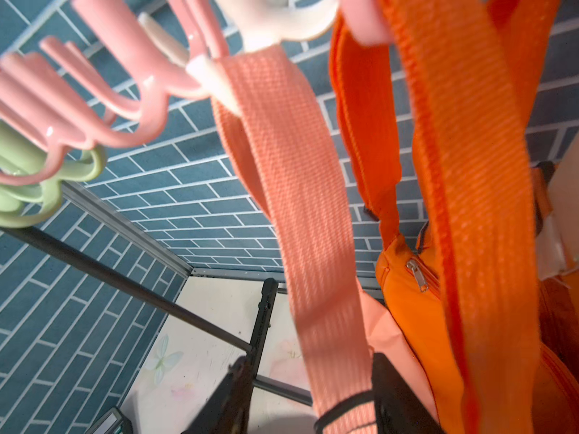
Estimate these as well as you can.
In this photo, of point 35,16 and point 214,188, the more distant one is point 214,188.
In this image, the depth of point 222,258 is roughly 70.2cm.
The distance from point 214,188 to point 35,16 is 26.7cm.
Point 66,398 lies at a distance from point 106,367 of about 8.2cm.
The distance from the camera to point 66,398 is 56.7cm.
